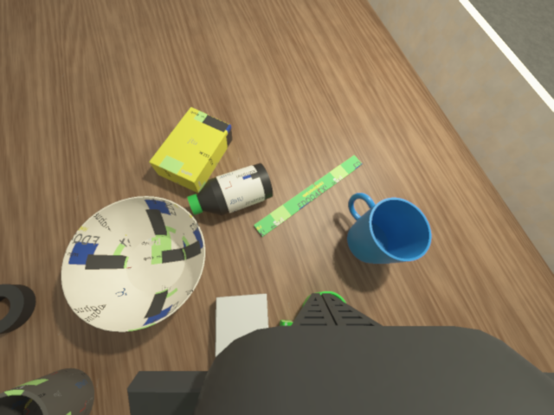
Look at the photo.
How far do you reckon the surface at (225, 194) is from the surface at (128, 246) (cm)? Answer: Roughly 16.4 cm.
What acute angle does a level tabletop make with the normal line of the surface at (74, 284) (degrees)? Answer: Roughly 18°.
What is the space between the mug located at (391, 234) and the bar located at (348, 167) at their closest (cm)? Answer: Roughly 5.0 cm.
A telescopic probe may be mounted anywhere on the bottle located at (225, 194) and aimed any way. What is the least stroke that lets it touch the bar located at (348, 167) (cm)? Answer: Roughly 2.3 cm.
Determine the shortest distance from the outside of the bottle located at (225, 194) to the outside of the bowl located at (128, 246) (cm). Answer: Roughly 1.8 cm.
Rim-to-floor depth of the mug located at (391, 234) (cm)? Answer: Roughly 9.0 cm.
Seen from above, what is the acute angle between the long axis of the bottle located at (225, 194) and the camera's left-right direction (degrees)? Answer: Roughly 24°.
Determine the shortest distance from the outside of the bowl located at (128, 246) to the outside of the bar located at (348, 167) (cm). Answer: Roughly 9.4 cm.
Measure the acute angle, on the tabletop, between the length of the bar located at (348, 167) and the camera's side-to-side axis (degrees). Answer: Roughly 38°.
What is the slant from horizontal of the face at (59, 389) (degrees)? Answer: Roughly 89°.
